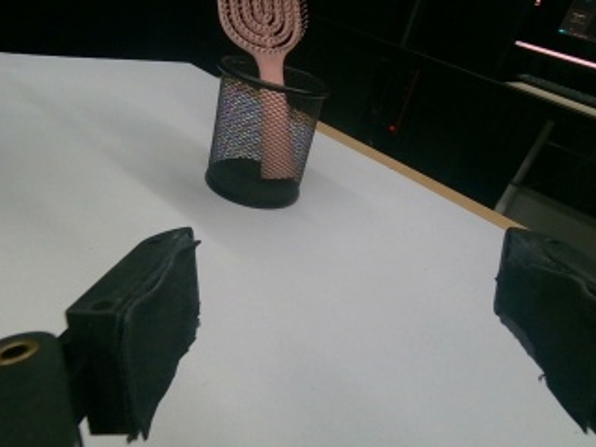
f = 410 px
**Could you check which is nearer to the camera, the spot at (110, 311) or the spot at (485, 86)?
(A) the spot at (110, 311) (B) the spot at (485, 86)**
A

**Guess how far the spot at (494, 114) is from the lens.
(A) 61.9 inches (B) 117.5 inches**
A

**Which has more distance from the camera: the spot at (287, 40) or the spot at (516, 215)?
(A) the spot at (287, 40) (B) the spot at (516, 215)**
B

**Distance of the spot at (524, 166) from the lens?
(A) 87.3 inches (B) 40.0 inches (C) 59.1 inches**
C

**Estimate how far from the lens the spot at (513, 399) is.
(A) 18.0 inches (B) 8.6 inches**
B

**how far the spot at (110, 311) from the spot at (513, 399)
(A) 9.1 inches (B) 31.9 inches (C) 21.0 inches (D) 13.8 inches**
A

